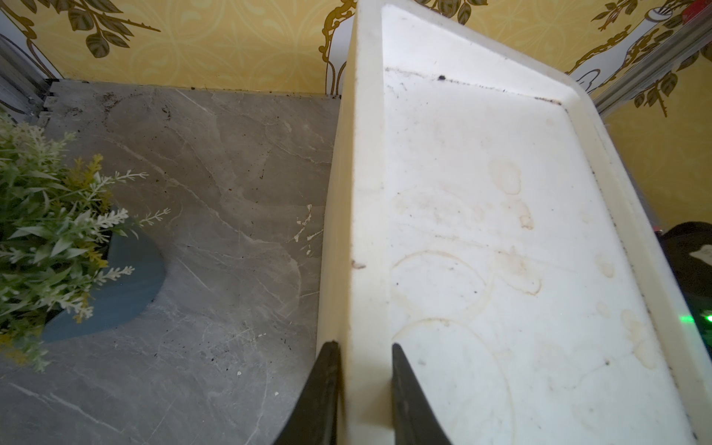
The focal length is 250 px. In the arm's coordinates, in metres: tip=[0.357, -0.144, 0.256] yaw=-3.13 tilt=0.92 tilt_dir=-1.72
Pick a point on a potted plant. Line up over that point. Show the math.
Potted plant: pixel (65, 257)
Spot straight below the gripper: (356, 357)
Gap right in the image ≈ -0.181 m
Gap up in the image ≈ 0.053 m
Image right, in the arm's axes = (cos(yaw), sin(yaw)) = (cos(-3.13), sin(-3.13)) = (-1.000, -0.012)
Image up, in the arm's axes = (-sin(yaw), cos(yaw)) = (0.012, -1.000)
Move = gap right × image right + gap up × image up = -0.181 × (-1.000, -0.012) + 0.053 × (0.012, -1.000) = (0.182, -0.051) m
Target = tip + move = (0.357, -0.144) + (0.182, -0.051) = (0.539, -0.195) m
Distance to move = √(0.182² + (-0.051)²) = 0.189 m
Lined up to begin with (within 0.02 m)? 0.189 ≥ 0.02, so no
